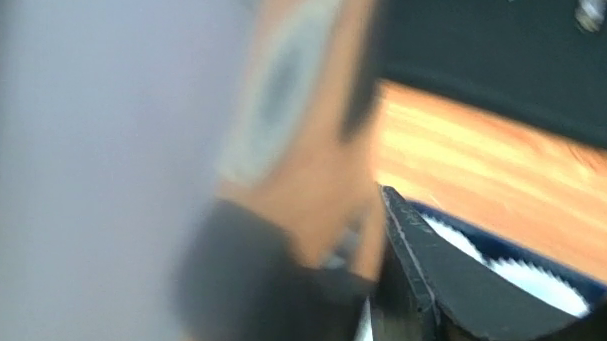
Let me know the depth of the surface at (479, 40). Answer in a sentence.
The depth of the surface at (479, 40) is 39.5 centimeters.

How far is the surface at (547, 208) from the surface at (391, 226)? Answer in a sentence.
The actual distance between the surface at (547, 208) and the surface at (391, 226) is close to 28.7 centimeters.

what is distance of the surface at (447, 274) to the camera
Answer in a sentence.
The range from the camera to the surface at (447, 274) is 9.2 centimeters.

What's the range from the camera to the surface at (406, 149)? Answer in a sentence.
The surface at (406, 149) appears at a camera distance of 39.0 centimeters.

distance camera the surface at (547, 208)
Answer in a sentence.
In this image, the depth of the surface at (547, 208) is roughly 37.3 centimeters.

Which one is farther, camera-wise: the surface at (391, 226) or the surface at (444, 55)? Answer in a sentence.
Comparing how far the surface at (391, 226) and the surface at (444, 55) are from the camera, the farther is the surface at (444, 55).

